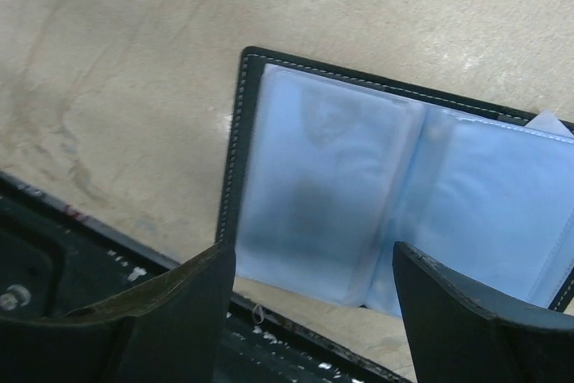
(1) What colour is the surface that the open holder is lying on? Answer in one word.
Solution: Beige
(2) Forward gap along the gripper's axis between gripper tips and the card holder near <423, 178>?
Solution: 0.017 m
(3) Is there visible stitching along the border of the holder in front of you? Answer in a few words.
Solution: Yes, along its dark border.
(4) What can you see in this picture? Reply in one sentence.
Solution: An open wallet-like holder with a dark stitched border and clear plastic sleeves lies on a beige surface, with my two dark gripper fingers in front and a worn black object at the lower left.
